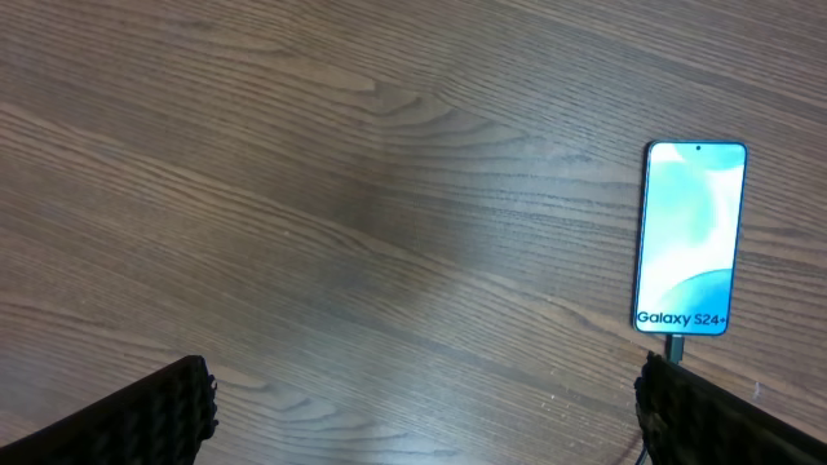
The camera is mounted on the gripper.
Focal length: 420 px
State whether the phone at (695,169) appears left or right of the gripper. right
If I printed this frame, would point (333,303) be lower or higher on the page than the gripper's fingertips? higher
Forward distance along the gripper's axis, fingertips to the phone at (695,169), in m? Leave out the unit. 0.247
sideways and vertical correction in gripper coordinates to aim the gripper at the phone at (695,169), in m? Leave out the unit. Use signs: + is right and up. 0.223, -0.027
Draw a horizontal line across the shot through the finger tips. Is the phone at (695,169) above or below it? above
